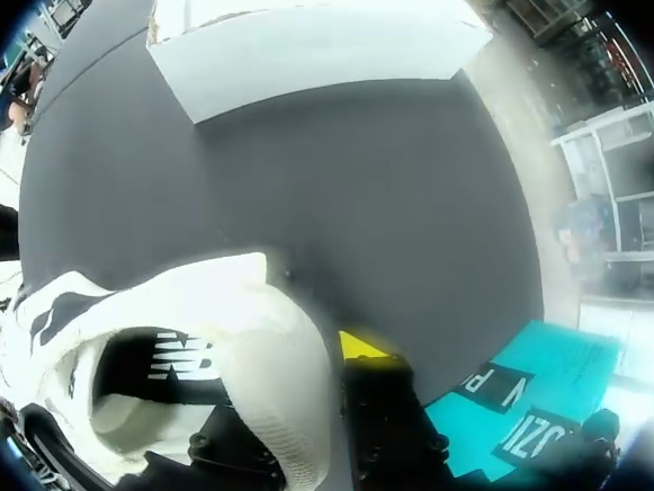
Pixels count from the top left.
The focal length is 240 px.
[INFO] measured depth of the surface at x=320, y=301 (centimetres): 18.2
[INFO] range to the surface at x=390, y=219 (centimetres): 19.2
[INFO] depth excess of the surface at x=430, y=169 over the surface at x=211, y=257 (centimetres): 3.2
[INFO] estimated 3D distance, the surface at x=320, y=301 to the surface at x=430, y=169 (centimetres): 15.5
